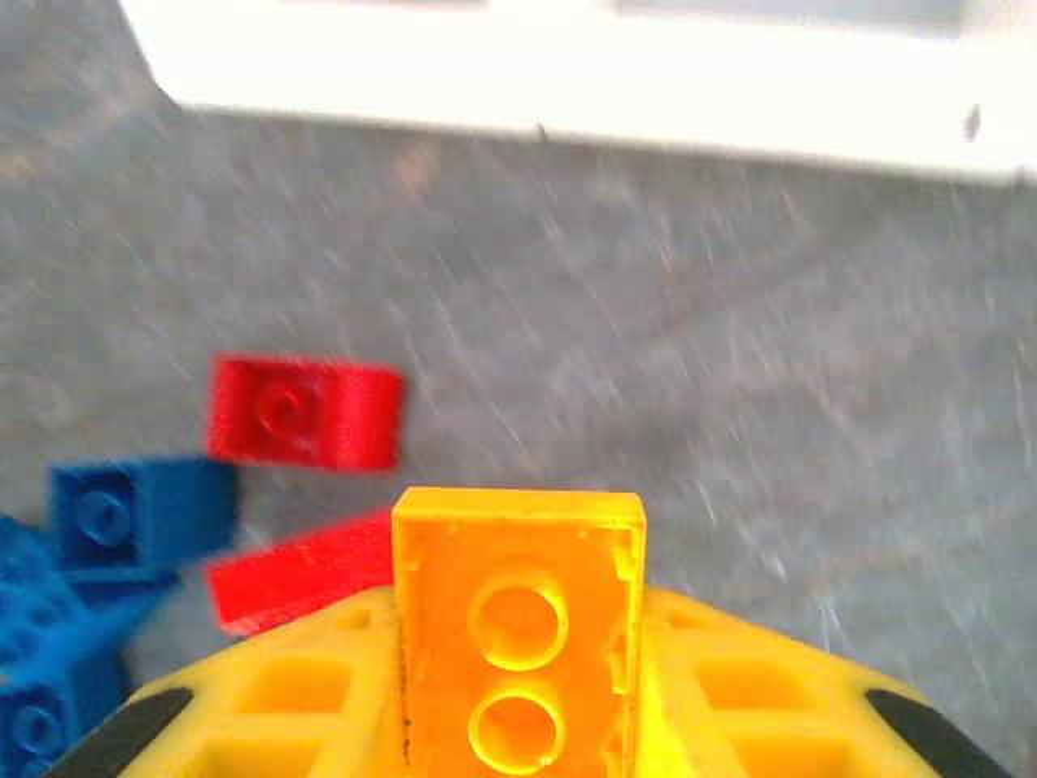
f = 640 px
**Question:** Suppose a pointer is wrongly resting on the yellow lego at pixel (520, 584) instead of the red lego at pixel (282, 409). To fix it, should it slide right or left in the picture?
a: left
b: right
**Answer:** a

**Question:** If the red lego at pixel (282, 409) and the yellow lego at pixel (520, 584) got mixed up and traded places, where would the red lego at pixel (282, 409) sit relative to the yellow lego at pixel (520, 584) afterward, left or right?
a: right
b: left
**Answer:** a

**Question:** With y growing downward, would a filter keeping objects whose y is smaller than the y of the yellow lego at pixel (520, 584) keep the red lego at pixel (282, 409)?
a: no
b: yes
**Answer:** b

